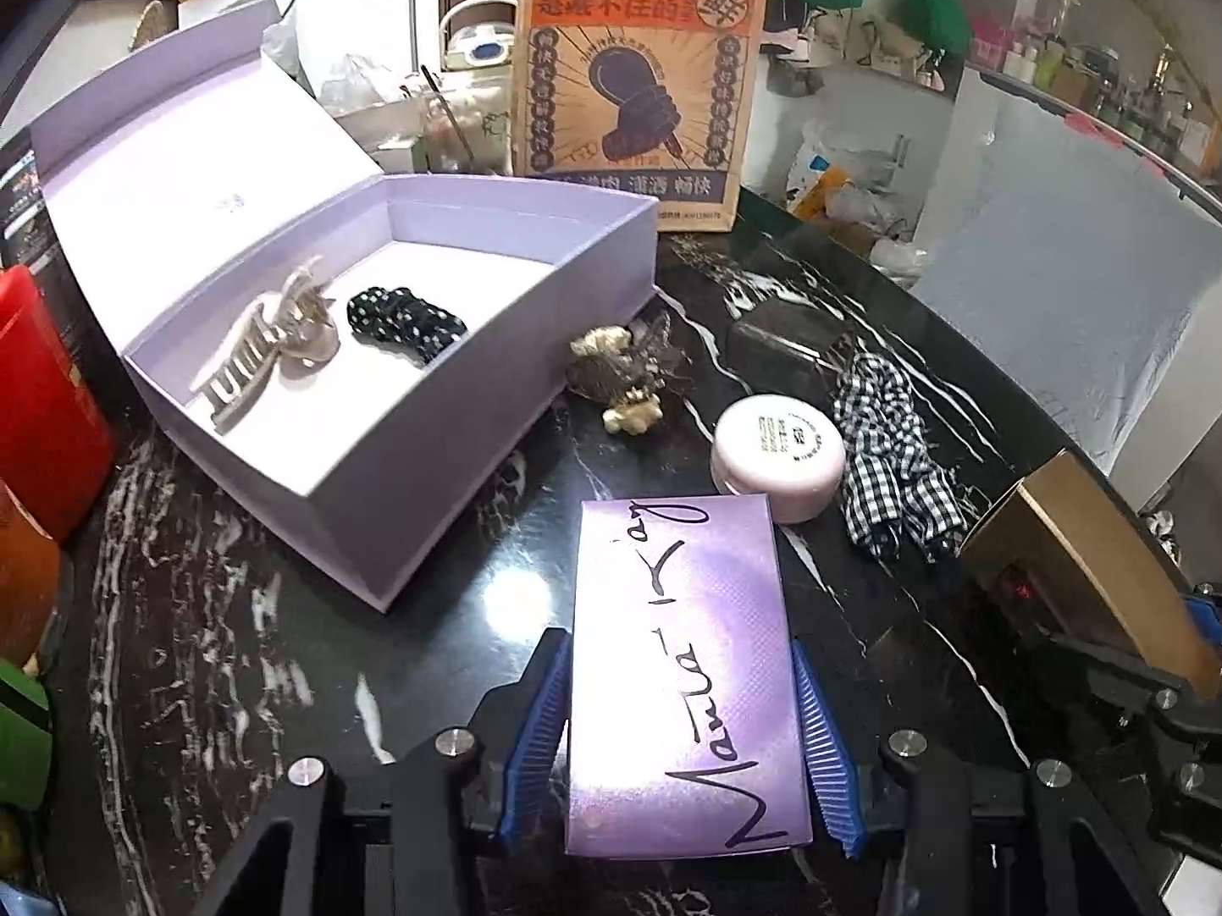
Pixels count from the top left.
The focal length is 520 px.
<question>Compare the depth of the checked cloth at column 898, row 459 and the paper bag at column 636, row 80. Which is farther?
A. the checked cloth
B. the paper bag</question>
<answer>B</answer>
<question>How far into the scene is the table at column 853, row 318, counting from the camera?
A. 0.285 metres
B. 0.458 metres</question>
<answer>A</answer>
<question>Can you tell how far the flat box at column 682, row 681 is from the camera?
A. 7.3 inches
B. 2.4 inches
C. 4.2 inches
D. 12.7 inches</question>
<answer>C</answer>
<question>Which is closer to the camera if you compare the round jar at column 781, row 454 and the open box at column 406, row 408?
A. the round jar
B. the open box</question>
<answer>B</answer>
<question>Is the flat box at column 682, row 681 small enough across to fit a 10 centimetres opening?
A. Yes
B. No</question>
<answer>A</answer>
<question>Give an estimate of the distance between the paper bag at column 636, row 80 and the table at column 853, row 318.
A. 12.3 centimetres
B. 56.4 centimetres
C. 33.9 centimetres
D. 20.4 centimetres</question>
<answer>D</answer>
